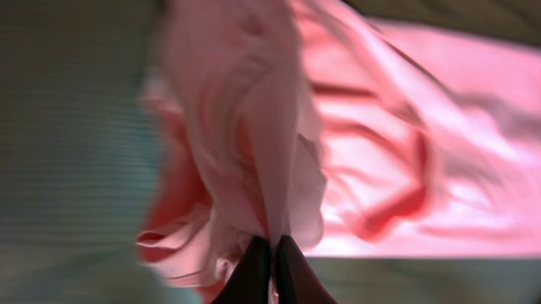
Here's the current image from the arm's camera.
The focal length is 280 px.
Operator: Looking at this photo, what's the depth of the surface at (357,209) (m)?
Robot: ~0.236 m
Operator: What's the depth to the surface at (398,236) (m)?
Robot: ~0.258 m
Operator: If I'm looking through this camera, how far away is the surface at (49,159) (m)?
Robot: ~0.170 m
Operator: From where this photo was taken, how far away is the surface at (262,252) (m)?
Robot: ~0.079 m
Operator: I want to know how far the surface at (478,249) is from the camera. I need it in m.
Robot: ~0.295 m
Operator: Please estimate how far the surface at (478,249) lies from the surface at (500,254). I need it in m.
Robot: ~0.039 m
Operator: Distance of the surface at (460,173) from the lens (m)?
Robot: ~0.244 m
